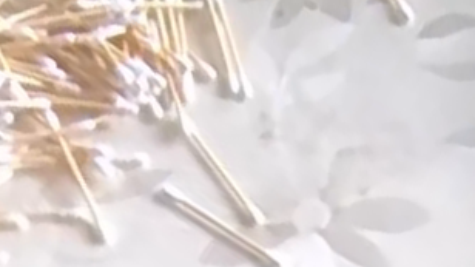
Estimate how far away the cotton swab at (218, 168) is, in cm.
51.8
